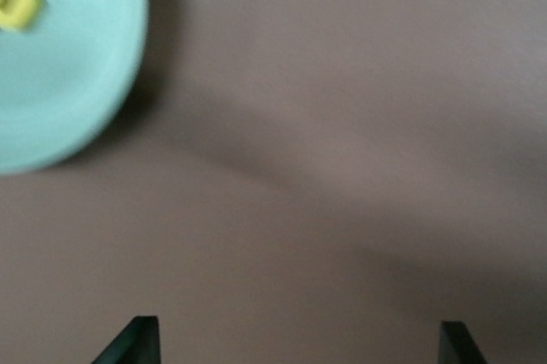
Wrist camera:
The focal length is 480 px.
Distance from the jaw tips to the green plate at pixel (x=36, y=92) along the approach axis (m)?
Close to 0.103 meters.
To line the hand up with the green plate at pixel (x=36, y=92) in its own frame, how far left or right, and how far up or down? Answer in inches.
Shift 6.0 inches to the left and 3.7 inches up.
